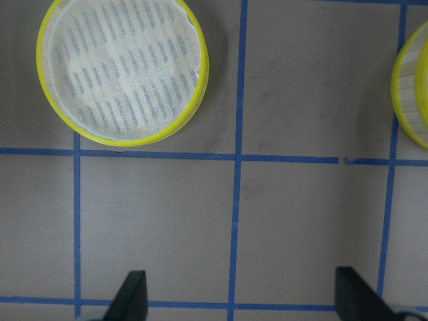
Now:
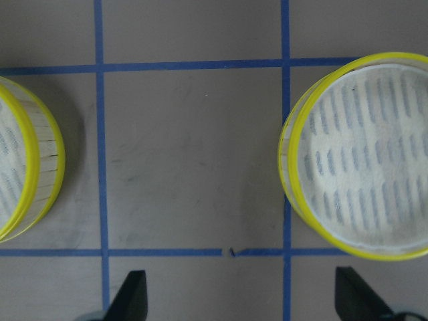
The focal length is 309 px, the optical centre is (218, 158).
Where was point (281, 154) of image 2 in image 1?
[397, 78]
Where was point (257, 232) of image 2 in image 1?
[369, 144]
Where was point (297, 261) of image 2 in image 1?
[400, 170]
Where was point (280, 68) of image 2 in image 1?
[399, 5]
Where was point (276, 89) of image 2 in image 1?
[394, 23]
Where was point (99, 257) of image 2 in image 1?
[233, 161]
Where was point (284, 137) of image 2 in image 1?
[403, 62]
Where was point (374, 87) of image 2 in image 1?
out of view
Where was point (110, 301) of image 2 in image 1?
[239, 199]
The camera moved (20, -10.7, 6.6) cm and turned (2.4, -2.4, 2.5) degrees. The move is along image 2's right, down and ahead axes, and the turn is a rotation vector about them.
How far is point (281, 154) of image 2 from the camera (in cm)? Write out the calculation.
In image 1: (397, 78)
Lens distortion: small
With the camera's turn undone = (397, 78) rotated by (-2.4, 2.4, -2.5) degrees = (409, 82)
Parallax in x = 409 - 281 = 128 px
Pixels from centre = 409 - 218 = 191 px
Depth = (focal length * move right - pixels from centre * move ahead) / parallax = (309 * 20 - 191 * 6.6) / 128 = (6180 - 1260.6) / 128 = 4919.4 / 128 = 38.4 cm
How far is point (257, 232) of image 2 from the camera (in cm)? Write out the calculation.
In image 1: (369, 144)
Lens distortion: small
With the camera's turn undone = (369, 144) rotated by (-2.4, 2.4, -2.5) degrees = (385, 150)
Parallax in x = 385 - 257 = 128 px
Pixels from centre = 385 - 218 = 167 px
Depth = (focal length * move right - pixels from centre * move ahead) / parallax = (309 * 20 - 167 * 6.6) / 128 = (6180 - 1102.2) / 128 = 5077.8 / 128 = 39.7 cm
